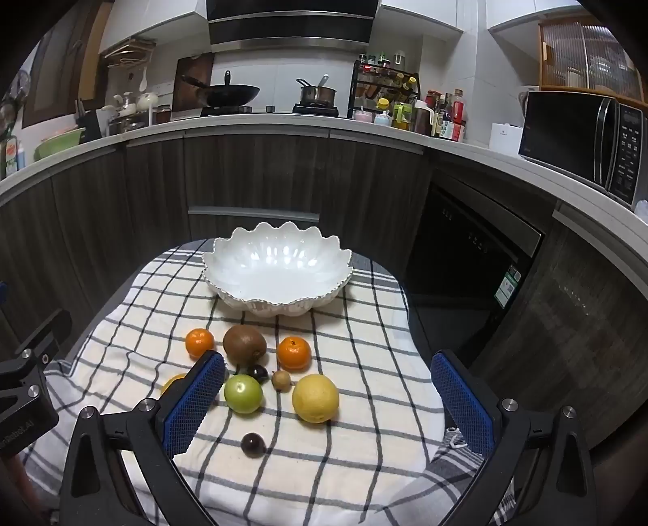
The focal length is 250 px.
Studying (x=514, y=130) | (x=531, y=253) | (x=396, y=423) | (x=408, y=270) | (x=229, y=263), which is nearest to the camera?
(x=396, y=423)

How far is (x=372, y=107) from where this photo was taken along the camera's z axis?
1108 mm

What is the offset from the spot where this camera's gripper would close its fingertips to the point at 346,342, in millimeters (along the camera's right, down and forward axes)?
(28, 66, 259)

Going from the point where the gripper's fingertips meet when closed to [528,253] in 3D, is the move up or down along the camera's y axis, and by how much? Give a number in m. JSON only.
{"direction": "up", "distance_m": 0.082}

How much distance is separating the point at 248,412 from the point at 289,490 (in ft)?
0.34

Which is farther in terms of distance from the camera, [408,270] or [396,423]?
[408,270]

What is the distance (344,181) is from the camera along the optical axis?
2.945 ft

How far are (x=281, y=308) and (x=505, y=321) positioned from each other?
1.430 ft

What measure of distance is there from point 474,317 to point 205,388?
61.7cm

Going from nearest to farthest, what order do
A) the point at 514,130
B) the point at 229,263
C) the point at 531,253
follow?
the point at 531,253
the point at 229,263
the point at 514,130

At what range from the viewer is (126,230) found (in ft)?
3.09

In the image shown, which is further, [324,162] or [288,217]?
[288,217]

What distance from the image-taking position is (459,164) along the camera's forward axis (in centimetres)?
62.1

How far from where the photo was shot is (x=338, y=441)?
0.818 feet

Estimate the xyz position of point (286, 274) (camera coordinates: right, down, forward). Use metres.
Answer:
(-0.087, -0.007, 0.517)

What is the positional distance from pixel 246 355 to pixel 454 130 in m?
1.01

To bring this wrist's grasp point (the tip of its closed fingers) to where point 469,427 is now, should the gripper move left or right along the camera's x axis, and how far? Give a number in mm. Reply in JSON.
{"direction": "right", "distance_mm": 48}

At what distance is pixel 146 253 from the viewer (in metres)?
1.07

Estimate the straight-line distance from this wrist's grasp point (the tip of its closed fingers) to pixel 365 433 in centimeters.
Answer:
20.6

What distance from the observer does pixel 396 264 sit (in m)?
1.10

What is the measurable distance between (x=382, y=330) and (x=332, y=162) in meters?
0.68

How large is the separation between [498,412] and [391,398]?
278mm

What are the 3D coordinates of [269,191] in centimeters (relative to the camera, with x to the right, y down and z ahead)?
(-23.1, -34.1, 92.2)

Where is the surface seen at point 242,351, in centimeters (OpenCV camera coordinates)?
(-11.1, 9.6, 30.2)

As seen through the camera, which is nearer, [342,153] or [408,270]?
[342,153]

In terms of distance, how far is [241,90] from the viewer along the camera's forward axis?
838mm

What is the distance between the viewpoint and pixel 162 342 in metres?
0.33
